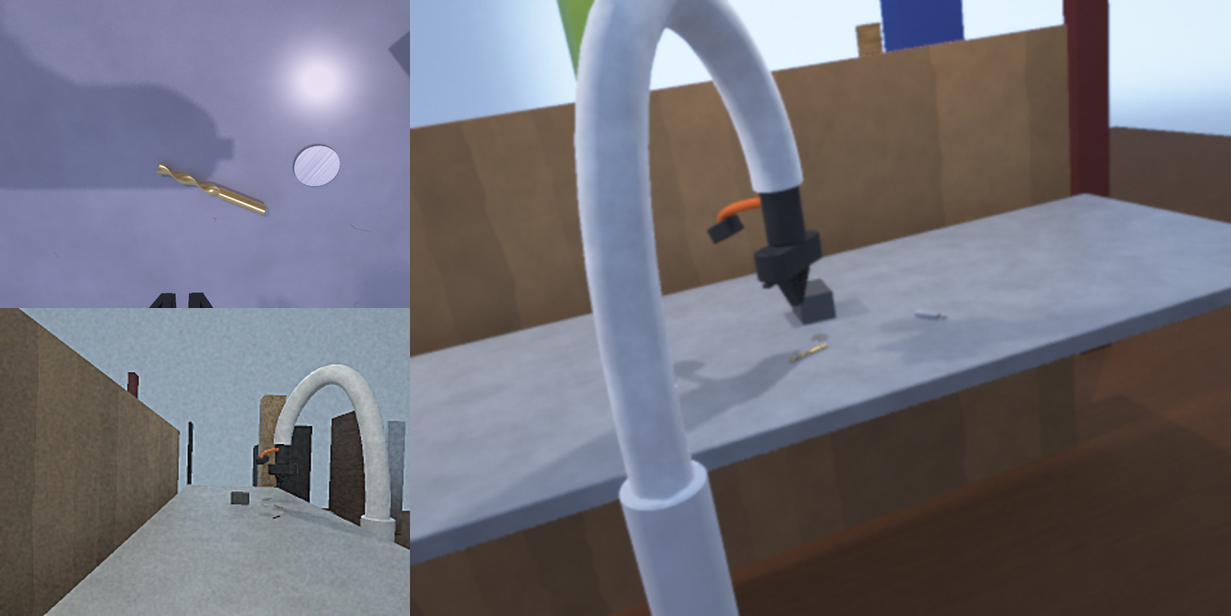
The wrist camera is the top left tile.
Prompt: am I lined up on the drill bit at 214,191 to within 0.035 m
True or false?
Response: True

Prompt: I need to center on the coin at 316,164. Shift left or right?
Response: Right

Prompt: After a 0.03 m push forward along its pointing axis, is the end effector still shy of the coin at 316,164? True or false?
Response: True

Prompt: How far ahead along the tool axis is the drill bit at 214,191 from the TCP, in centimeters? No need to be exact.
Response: Approx. 8 cm

